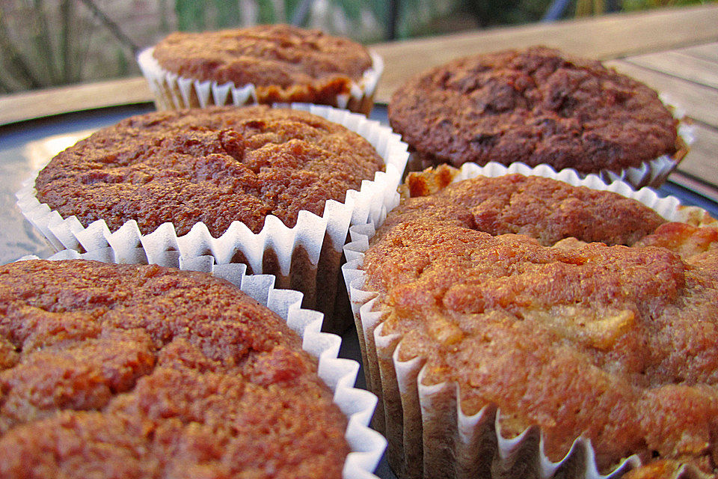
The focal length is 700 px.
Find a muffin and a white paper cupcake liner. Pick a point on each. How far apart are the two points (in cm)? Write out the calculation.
Muffin: at (223, 189), depth ≈ 13.5 cm
White paper cupcake liner: at (240, 244), depth ≈ 13.1 cm
Offset across the image ≈ 1.1 cm
Depth offset = 13.5 - 13.1 = 0.4 cm
Total distance = √(offset across the image² + depth offset²) = √(1.1² + 0.4²) = 1.2 cm
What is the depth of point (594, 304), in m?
0.115
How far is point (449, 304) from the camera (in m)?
0.115
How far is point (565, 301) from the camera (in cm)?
11.5
